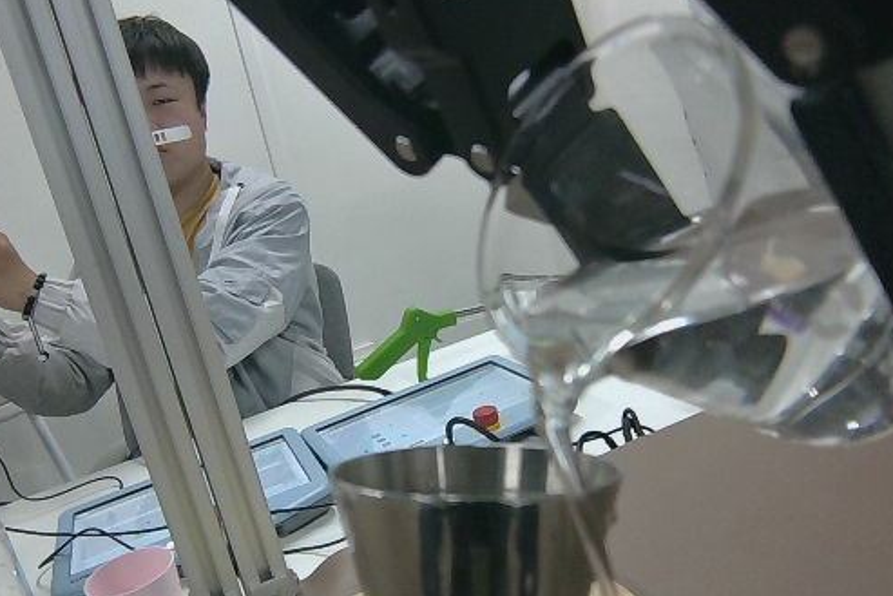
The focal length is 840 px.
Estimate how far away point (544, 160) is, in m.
0.142
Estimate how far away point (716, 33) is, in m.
0.111
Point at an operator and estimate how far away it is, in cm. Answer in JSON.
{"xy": [259, 283], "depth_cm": 127.9}
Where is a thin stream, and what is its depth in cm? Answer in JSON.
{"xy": [593, 564], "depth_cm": 13.0}
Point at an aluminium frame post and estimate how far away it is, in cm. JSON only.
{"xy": [133, 265], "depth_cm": 48.5}
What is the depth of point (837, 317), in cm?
12.9
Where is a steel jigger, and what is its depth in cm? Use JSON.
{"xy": [468, 575], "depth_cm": 12.0}
